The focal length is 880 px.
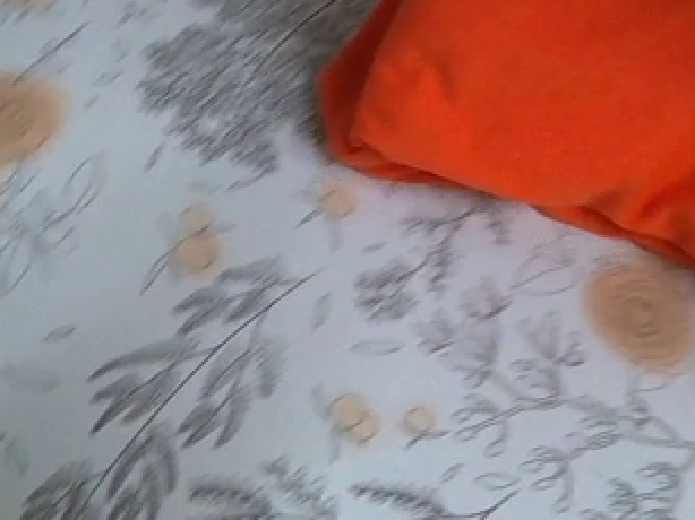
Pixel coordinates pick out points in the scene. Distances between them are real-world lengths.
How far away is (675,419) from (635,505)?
0.109 ft

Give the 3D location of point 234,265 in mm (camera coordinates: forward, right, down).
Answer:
(246, -32, 1)

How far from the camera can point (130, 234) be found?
24.1 centimetres

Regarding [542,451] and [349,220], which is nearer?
[542,451]

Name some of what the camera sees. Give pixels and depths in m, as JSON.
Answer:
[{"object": "orange-red t-shirt", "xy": [675, 59], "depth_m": 0.251}]

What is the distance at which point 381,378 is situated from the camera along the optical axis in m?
0.242

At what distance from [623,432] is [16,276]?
173 millimetres

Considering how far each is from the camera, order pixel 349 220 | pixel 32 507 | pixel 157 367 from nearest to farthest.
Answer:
pixel 32 507
pixel 157 367
pixel 349 220

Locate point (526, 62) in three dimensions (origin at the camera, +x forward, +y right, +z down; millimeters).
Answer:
(245, 50, -56)

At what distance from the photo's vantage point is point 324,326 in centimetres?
24.5

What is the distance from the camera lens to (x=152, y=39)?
0.914 feet

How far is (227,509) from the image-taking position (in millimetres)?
212

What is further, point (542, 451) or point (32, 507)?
point (542, 451)

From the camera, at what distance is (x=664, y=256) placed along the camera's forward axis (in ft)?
0.977

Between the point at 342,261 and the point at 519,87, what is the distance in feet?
0.233

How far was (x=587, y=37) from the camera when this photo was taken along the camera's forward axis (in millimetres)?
245

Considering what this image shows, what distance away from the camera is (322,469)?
224mm

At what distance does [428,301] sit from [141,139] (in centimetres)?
9.7
